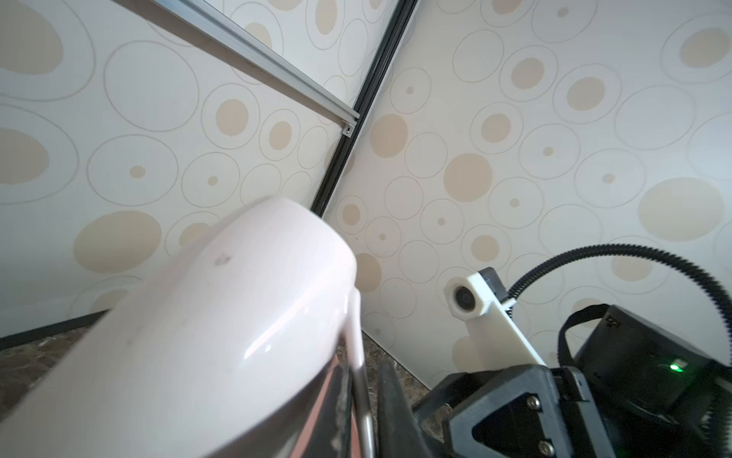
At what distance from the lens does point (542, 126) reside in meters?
0.525

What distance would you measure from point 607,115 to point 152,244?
0.846 meters

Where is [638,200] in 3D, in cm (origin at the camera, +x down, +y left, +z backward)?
(-4.9, -50.6, -46.9)

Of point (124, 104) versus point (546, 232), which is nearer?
point (124, 104)

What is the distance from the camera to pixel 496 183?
1.864 feet

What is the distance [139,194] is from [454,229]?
23.56 inches

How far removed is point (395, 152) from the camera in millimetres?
661

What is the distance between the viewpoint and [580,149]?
19.70 inches

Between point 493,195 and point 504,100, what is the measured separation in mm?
190

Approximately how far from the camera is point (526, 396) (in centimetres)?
16.3

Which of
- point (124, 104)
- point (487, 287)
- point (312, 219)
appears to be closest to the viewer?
point (312, 219)

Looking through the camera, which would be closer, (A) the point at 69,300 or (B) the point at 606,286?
(A) the point at 69,300

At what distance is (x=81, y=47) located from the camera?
10.45 inches

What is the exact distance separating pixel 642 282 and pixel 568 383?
1.601 feet

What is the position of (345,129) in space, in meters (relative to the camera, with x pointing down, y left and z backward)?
(-0.247, 0.048, -0.684)

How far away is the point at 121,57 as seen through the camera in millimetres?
292

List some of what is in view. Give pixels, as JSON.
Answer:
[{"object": "mug", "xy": [199, 336]}]

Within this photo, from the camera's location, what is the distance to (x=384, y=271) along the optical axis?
0.697m
